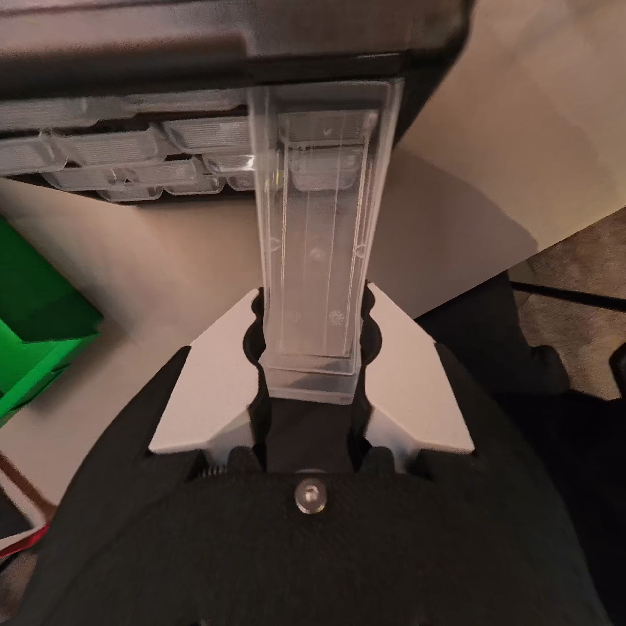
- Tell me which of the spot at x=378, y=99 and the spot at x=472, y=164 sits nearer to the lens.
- the spot at x=378, y=99
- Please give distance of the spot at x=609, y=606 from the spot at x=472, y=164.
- 355 millimeters
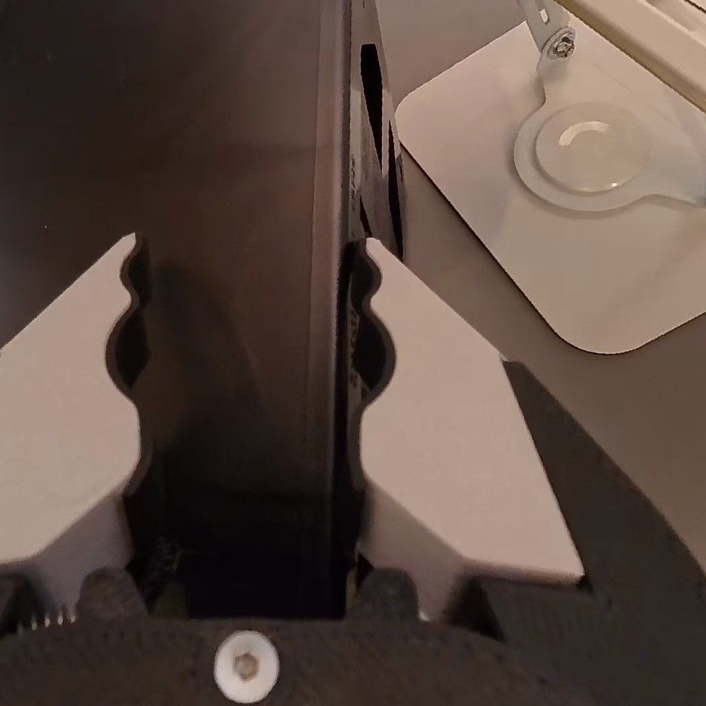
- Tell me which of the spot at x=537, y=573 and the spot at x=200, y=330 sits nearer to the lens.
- the spot at x=537, y=573
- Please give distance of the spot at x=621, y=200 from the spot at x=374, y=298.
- 292 millimeters
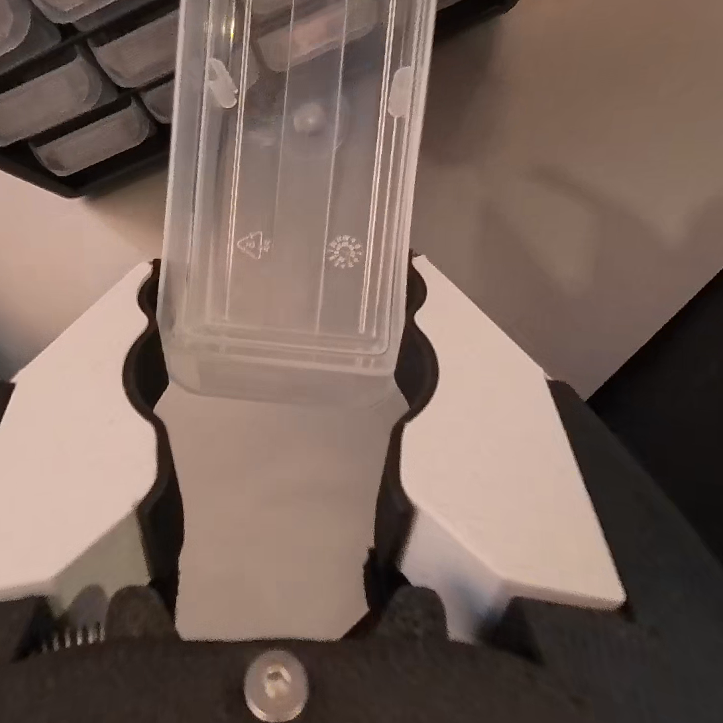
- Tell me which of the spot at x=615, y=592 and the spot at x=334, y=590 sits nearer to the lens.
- the spot at x=615, y=592
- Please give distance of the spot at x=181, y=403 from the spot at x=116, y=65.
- 177 millimeters
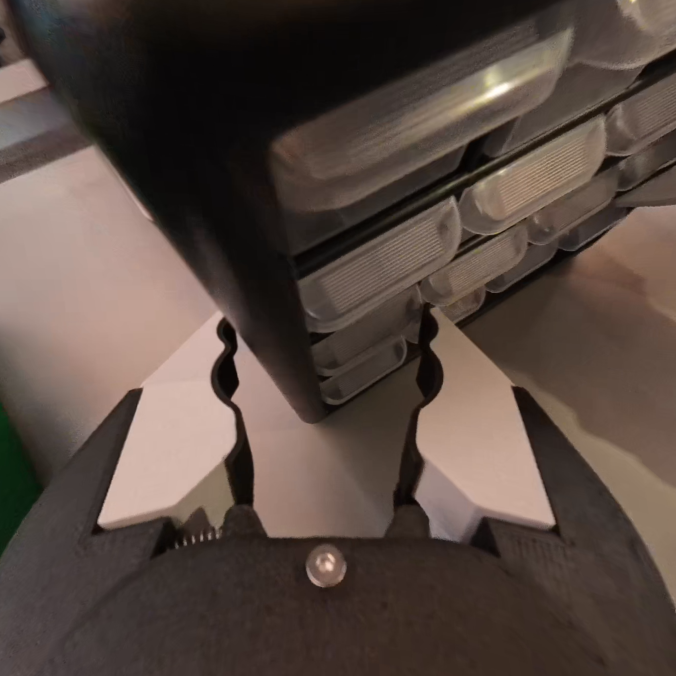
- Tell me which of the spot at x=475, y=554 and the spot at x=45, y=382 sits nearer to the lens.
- the spot at x=475, y=554
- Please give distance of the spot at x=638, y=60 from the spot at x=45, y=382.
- 328 millimeters
